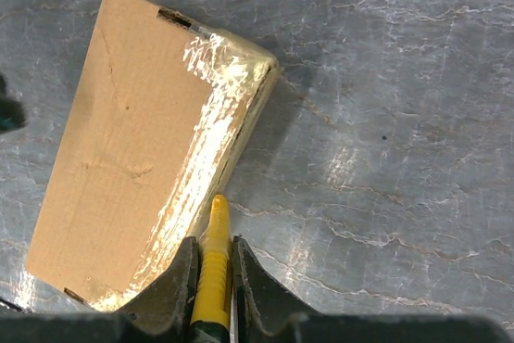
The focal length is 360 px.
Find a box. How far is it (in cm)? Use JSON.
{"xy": [172, 93], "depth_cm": 18.3}
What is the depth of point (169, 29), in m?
0.175
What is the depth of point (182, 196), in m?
0.196
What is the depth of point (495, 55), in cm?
18.9
